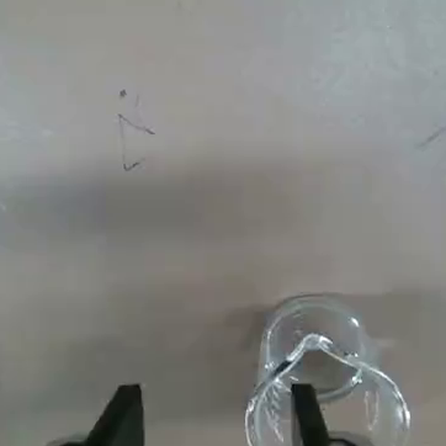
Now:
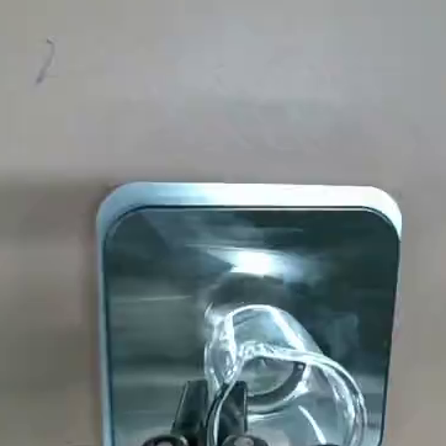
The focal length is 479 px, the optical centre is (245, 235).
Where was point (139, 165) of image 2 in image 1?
out of view
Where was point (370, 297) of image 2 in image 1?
out of view
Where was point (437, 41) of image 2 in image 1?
out of view
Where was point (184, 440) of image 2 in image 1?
on the gripper
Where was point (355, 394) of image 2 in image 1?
moved
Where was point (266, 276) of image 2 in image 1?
out of view
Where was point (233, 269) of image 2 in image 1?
out of view
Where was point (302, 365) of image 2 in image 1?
moved
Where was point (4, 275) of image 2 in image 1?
out of view
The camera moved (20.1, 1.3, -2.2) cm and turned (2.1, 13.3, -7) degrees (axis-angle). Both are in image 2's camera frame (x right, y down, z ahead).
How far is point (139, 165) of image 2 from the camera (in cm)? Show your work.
In image 1: out of view, so can't triangulate
Depth by eye ≈ 22.9 cm
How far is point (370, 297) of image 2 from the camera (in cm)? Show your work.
In image 1: out of view, so can't triangulate
Depth by eye ≈ 22.7 cm
